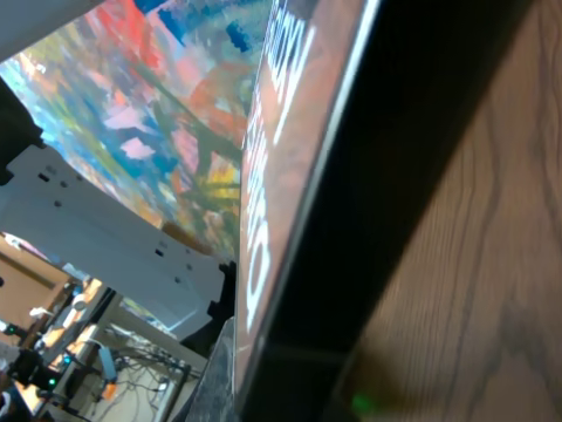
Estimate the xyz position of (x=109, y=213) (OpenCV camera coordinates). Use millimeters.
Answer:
(-135, 2, 287)

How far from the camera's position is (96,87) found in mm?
1078

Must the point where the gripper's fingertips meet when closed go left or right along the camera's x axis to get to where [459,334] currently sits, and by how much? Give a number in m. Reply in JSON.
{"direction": "right", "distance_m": 0.160}

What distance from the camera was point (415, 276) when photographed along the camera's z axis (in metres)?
0.412

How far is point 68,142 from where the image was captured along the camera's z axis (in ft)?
4.587

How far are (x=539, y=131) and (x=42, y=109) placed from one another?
4.775ft

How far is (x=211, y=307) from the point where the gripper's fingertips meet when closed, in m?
0.232

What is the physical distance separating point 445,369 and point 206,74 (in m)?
0.798

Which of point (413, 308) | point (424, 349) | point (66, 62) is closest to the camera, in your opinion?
point (424, 349)

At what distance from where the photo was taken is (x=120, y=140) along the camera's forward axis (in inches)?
49.59

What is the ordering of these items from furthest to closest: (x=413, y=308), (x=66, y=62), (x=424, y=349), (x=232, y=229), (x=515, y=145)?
(x=232, y=229), (x=66, y=62), (x=515, y=145), (x=413, y=308), (x=424, y=349)

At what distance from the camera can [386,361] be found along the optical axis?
0.374 meters

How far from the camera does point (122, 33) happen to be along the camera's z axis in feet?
2.898

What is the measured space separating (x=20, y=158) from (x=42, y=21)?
11.1cm

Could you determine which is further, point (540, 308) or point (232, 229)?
point (232, 229)

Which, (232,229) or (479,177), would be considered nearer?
(479,177)

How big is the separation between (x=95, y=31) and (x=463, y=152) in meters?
0.896

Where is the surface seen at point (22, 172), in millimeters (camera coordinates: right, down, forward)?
(-184, -27, 254)

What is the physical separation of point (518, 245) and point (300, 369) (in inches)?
13.91

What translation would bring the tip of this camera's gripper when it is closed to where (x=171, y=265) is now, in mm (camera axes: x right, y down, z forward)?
(-81, 10, 210)

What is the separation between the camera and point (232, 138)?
3.449 ft

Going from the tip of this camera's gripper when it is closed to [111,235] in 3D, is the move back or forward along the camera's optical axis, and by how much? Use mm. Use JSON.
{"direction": "forward", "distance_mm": 187}

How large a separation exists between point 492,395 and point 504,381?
0.044 ft

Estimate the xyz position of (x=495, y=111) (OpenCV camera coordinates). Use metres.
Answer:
(0.256, -0.119, 0.476)

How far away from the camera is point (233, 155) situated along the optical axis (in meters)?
1.105

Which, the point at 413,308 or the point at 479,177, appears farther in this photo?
the point at 479,177

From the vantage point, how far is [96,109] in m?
1.166
